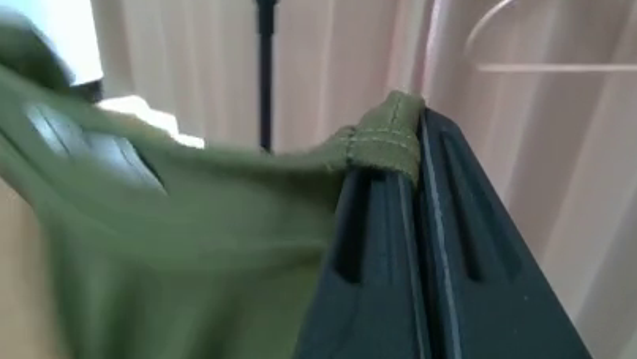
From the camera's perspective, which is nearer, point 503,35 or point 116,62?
point 503,35

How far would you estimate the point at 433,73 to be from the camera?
85.2 cm

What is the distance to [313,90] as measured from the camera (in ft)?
3.491

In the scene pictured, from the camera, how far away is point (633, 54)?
0.621 meters

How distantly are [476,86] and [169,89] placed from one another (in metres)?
0.924

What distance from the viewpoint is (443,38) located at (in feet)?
2.643

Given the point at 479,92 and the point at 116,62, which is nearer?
the point at 479,92

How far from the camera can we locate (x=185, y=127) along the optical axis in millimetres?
1506

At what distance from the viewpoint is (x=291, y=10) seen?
98.3cm

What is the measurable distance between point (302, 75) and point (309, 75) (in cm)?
1.5

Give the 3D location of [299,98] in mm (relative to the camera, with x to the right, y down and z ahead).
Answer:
(-35, -170, 1094)

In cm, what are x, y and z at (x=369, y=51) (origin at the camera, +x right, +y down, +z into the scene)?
(9.4, -22.9, 90.9)

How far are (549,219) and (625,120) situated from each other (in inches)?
8.53

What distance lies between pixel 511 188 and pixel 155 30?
980 millimetres

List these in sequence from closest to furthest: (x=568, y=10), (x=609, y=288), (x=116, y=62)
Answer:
(x=568, y=10), (x=609, y=288), (x=116, y=62)

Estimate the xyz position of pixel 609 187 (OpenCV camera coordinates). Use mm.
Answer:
(439, 13, 734)

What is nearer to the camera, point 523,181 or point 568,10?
point 568,10

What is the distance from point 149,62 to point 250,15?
481mm

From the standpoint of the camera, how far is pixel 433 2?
0.785m

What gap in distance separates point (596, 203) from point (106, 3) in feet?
4.405

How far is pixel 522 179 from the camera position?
828 millimetres

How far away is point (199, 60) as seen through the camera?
4.213ft

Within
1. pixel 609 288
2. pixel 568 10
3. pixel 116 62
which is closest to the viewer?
pixel 568 10
